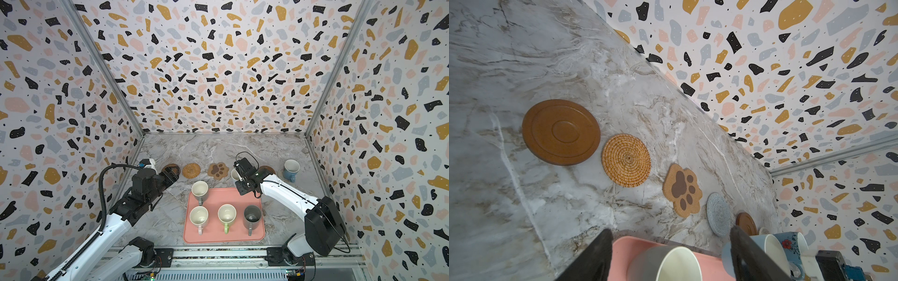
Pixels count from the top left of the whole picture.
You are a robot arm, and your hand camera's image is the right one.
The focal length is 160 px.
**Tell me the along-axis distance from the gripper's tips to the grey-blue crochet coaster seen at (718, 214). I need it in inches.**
10.1 in

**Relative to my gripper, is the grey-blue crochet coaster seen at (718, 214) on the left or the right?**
right

